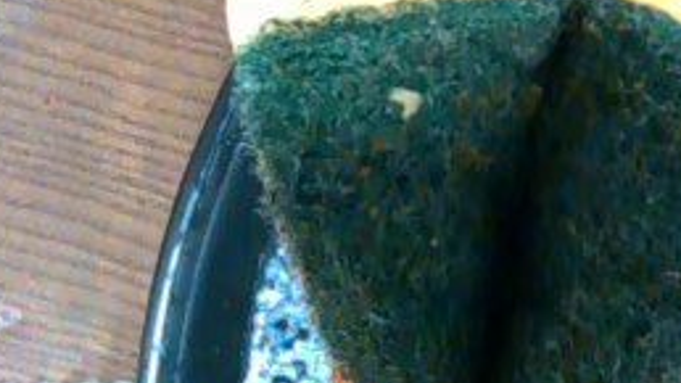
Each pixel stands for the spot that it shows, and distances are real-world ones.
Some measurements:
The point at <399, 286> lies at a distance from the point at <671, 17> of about 0.03 meters.
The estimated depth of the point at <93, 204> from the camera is 0.20 meters.
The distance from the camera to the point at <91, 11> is 0.19 meters.
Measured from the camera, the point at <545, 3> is 0.07 meters away.
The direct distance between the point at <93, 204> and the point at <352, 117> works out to 0.14 meters.
